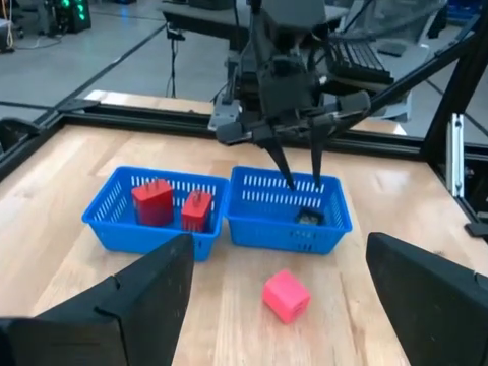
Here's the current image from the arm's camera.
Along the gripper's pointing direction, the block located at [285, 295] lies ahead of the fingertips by 181 mm.
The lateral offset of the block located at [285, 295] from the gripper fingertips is 26 mm to the right.
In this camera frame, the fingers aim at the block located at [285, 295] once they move down.
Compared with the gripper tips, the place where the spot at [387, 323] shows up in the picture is lower.
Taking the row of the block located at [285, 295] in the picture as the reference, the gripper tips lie above it.
